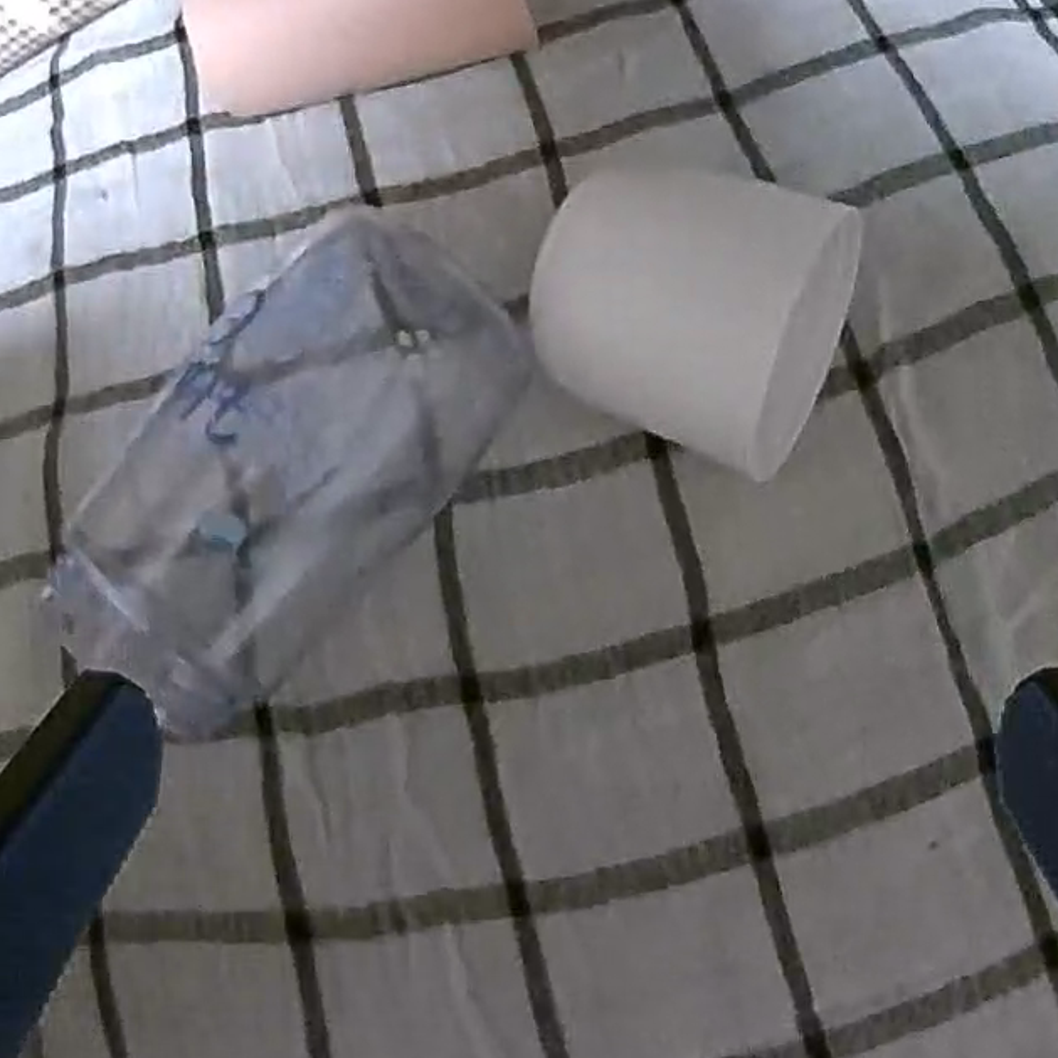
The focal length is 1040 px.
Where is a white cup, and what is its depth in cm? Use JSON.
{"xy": [688, 300], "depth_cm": 22.1}
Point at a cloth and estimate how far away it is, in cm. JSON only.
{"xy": [604, 983], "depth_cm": 20.7}
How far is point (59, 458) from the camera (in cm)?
28.7
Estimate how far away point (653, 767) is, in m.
0.230
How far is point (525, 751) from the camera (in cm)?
23.6
